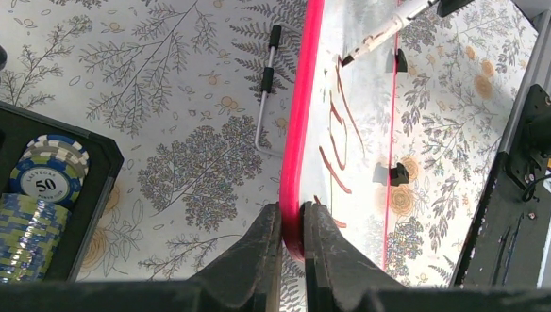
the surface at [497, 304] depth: 0.031 m
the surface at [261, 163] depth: 0.395 m
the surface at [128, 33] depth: 0.375 m
